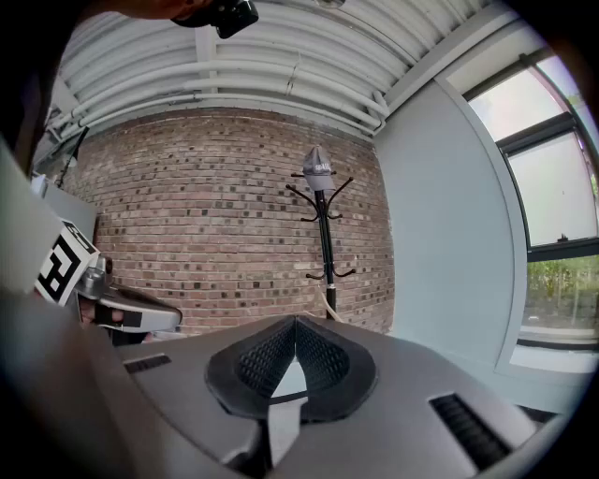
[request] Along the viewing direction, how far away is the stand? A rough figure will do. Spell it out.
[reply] Seventy-six centimetres
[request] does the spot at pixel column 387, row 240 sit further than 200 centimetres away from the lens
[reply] No
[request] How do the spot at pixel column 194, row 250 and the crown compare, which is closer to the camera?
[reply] Crown not visible
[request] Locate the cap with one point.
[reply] column 318, row 168
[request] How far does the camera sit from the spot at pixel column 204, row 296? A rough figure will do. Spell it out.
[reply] Seventy-nine centimetres
